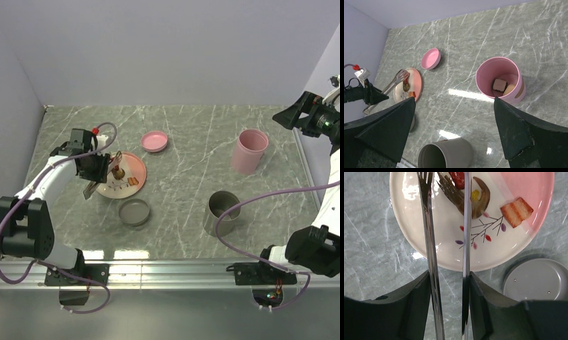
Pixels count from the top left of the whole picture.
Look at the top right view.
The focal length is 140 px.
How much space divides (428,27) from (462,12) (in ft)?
0.723

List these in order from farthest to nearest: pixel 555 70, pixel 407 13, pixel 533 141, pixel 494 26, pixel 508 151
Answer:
pixel 407 13, pixel 494 26, pixel 555 70, pixel 508 151, pixel 533 141

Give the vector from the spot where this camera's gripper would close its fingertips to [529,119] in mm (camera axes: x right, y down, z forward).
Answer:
(49, 4, -64)

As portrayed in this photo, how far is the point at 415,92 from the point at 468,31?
0.379 m

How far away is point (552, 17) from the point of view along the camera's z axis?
442mm

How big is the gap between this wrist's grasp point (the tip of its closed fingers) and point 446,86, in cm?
44.9

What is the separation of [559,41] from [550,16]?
9.2cm

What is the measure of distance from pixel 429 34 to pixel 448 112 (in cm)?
43.0

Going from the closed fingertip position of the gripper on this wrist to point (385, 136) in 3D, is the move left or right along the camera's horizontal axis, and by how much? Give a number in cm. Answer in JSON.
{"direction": "left", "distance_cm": 4.3}

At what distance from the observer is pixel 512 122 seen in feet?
0.320

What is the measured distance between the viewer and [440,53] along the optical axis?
2.040 ft

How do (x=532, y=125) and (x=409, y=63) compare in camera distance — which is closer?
(x=532, y=125)

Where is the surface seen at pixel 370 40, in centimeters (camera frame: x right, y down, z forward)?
(-58.2, -28.4, 90.2)

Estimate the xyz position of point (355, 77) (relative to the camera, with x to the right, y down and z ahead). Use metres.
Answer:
(-0.642, -0.038, 0.850)

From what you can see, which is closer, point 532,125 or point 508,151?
point 532,125

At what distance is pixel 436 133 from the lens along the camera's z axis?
56.6 centimetres

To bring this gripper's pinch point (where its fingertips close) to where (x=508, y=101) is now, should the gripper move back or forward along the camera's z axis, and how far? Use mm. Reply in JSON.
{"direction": "forward", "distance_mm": 223}

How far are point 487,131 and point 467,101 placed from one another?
0.130 metres

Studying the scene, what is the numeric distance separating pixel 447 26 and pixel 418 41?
203mm

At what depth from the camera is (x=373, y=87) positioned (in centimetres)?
58.6

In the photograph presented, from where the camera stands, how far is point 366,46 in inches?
34.78

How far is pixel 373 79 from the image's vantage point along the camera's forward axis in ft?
3.064

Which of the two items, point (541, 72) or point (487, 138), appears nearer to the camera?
point (541, 72)

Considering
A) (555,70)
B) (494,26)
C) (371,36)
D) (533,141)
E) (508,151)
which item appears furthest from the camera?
(371,36)

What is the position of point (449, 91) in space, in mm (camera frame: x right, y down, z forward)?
(-40, 33, 583)

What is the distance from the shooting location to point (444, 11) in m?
0.661

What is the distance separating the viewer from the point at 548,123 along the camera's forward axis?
0.080m
